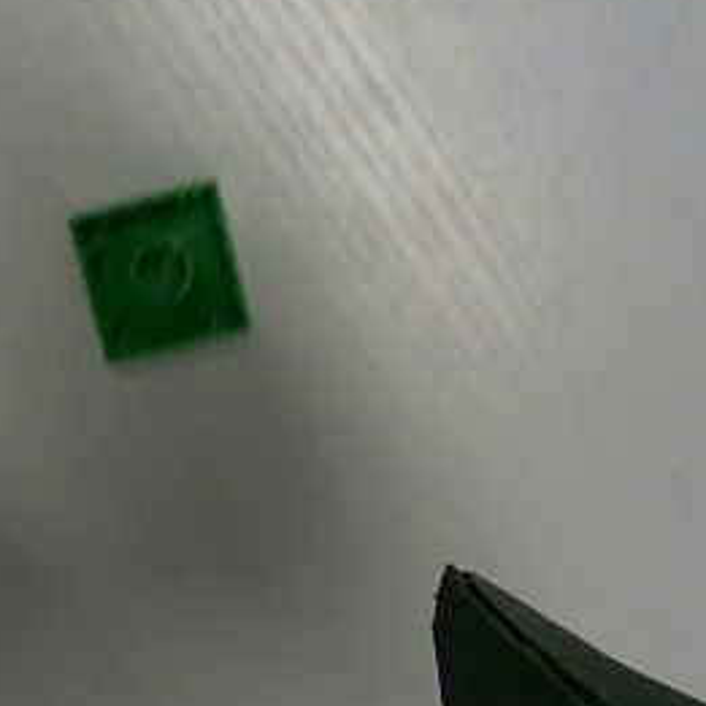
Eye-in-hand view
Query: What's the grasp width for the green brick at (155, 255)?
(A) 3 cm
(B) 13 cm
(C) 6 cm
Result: (A) 3 cm
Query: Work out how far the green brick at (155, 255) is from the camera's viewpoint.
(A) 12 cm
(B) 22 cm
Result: (B) 22 cm
